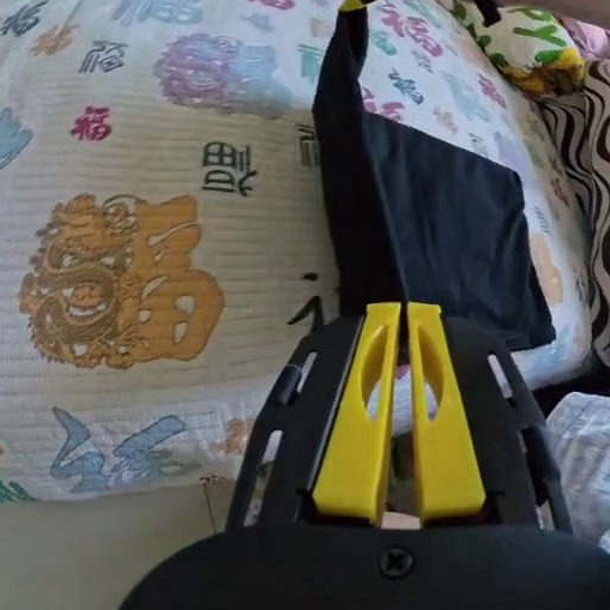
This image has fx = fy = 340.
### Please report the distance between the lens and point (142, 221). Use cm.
The depth is 34.6 centimetres.

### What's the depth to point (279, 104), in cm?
45.5 centimetres, roughly.

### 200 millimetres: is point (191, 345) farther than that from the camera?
Yep

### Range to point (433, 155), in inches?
Estimated at 20.7 inches.

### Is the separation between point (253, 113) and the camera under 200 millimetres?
Nope

